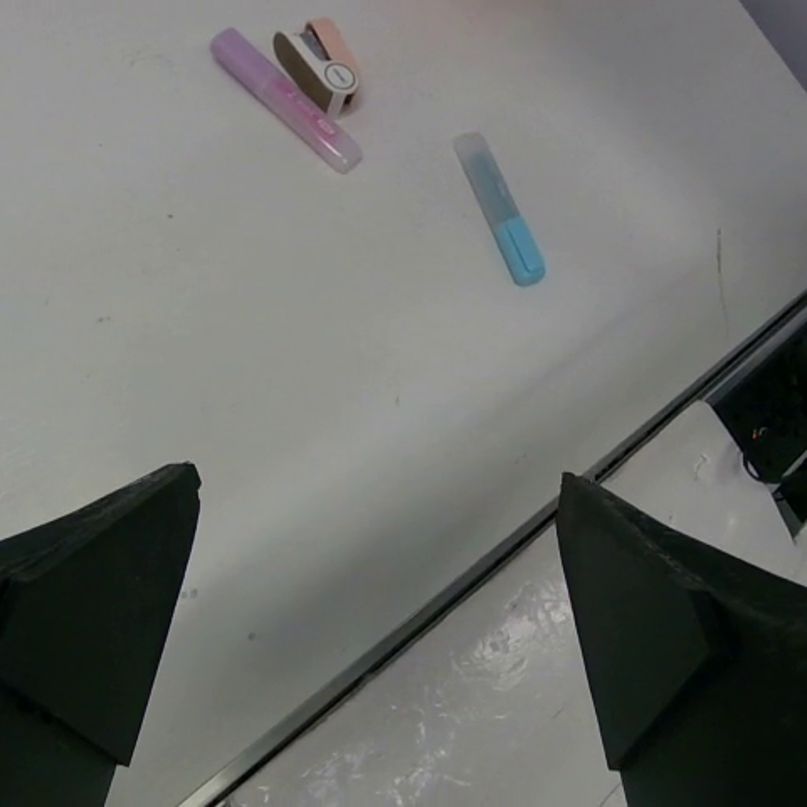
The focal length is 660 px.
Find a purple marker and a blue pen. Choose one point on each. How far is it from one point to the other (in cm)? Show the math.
Purple marker: at (263, 79), depth ≈ 42.7 cm
Blue pen: at (513, 239), depth ≈ 46.1 cm
Offset in the image plane ≈ 19.4 cm
Depth offset = 46.1 - 42.7 = 3.4 cm
Straight-line distance = sqrt(offset in the image plane^2 + depth offset^2) = sqrt(19.4^2 + 3.4^2) = 19.7 cm
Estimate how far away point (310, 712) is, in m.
0.352
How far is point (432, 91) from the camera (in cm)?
48.6
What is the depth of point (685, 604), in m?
0.081
